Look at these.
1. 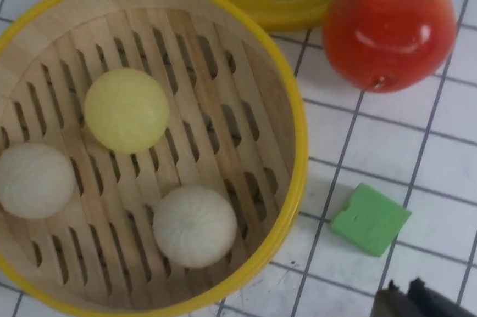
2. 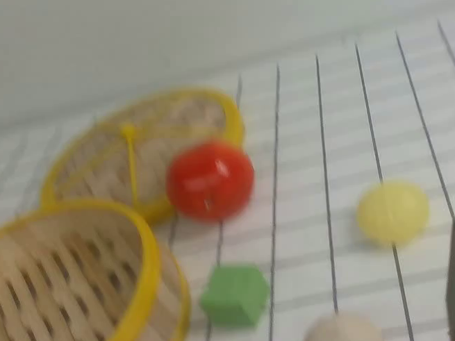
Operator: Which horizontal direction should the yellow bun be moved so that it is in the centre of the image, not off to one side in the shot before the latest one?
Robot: Right.
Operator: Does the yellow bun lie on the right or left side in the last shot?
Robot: Right.
